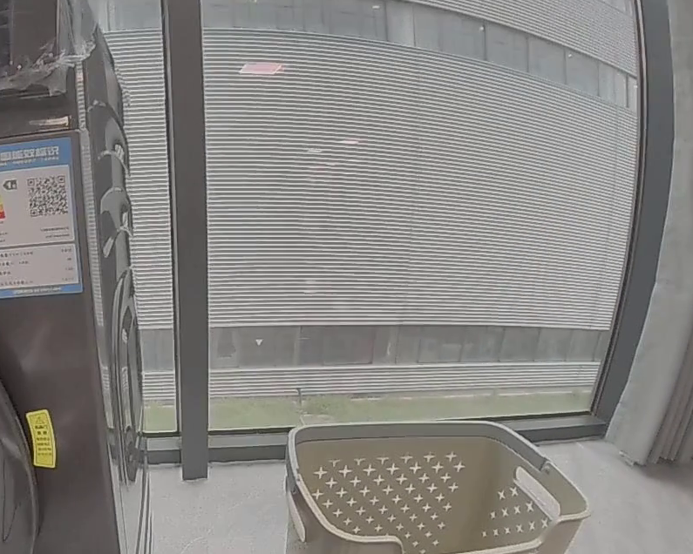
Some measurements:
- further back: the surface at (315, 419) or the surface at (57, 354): the surface at (315, 419)
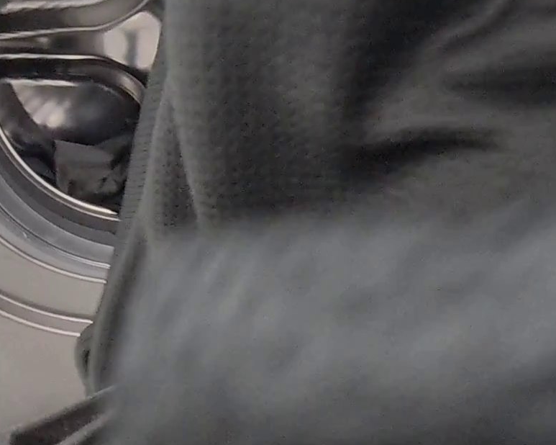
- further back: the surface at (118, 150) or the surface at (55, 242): the surface at (118, 150)
